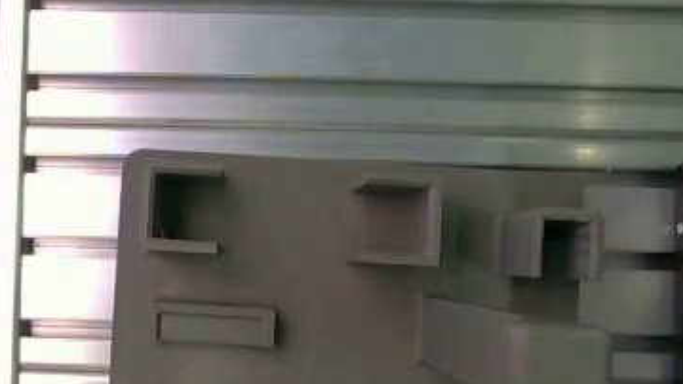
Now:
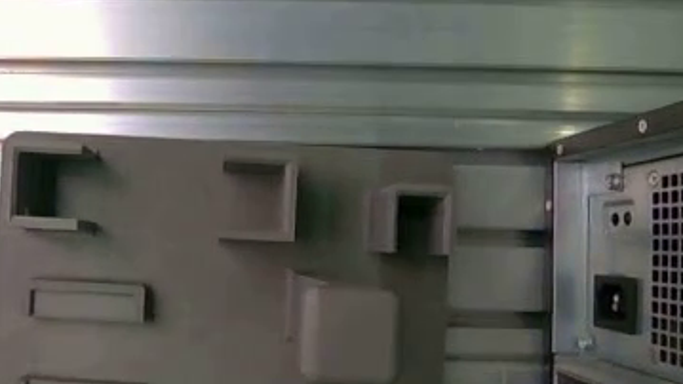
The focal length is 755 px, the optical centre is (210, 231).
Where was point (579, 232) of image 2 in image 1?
out of view
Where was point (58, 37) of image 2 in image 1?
[178, 53]
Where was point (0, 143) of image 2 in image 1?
[121, 161]
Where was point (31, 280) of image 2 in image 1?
[156, 303]
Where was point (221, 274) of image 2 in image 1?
[349, 297]
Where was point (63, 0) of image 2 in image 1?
[184, 16]
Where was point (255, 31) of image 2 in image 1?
[381, 49]
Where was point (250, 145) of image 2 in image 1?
[376, 165]
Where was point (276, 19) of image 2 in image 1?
[402, 37]
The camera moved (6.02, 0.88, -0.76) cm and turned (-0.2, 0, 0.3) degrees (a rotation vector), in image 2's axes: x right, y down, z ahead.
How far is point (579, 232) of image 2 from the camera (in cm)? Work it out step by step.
Match in image 1: out of view, so can't triangulate
Depth ≈ 35.5 cm
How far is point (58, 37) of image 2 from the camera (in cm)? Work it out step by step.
Match in image 1: (178, 53)
Lens distortion: small
Corrected for the turn = (178, 53) rotated by (0.2, 0, -0.3) degrees = (177, 50)
Shift in x = 177 - 58 = 119 px
Pixels from centre = 177 - 210 = -33 px
Depth = (focal length × move right - pixels from centre × move ahead) / shift = (755 × 6.02 - (-33) × (-0.76)) / 119 = (4545.1 - 25.08) / 119 = 4520.02 / 119 = 38.0 cm
